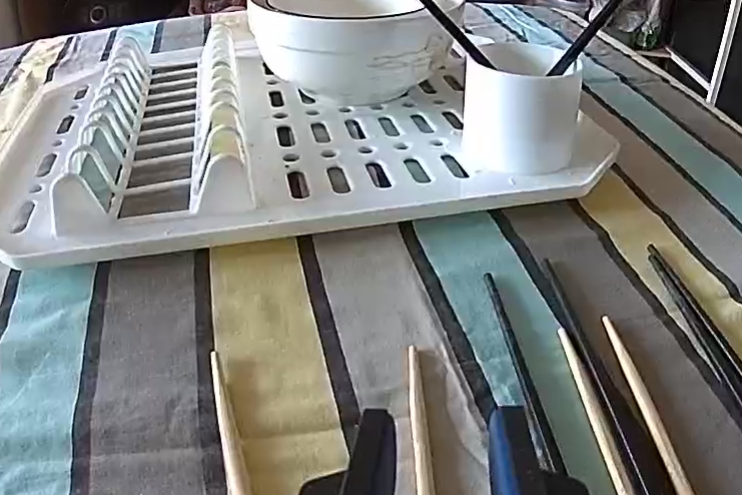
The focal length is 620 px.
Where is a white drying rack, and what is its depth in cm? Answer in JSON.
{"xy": [138, 154], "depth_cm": 35.2}
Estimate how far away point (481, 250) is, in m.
0.31
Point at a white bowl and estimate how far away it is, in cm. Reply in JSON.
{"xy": [338, 32], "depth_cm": 35.2}
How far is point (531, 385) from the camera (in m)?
0.24
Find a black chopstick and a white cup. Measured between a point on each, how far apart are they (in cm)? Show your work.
Black chopstick: pixel (434, 10), depth ≈ 32.1 cm
White cup: pixel (523, 113), depth ≈ 32.6 cm
Difference in the image plane ≈ 7.6 cm
Depth difference = 32.6 - 32.1 = 0.5 cm
Straight-line distance = √(difference in the image plane² + depth difference²) = √(7.6² + 0.5²) = 7.6 cm
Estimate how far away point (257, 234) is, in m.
0.28
